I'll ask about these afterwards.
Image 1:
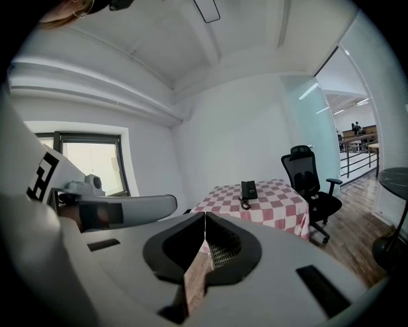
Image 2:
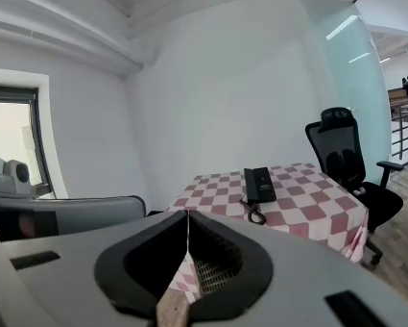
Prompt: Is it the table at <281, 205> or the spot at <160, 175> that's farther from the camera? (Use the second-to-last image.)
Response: The spot at <160, 175> is further away.

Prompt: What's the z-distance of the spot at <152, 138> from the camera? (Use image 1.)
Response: 5.0 feet, roughly.

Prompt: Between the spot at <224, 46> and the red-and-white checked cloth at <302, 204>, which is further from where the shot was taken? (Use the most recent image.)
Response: Probably the spot at <224, 46>.

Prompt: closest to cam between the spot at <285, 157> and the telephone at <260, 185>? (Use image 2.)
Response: The telephone at <260, 185>, it seems.

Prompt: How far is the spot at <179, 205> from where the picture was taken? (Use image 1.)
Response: Approximately 6.1 feet.

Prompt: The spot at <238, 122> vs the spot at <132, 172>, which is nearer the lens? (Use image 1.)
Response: Should be the spot at <132, 172>.

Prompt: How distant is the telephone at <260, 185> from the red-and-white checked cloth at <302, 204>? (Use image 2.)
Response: 0.6 feet or so.

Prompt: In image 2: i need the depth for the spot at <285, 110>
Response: I'd say 4.4 feet.

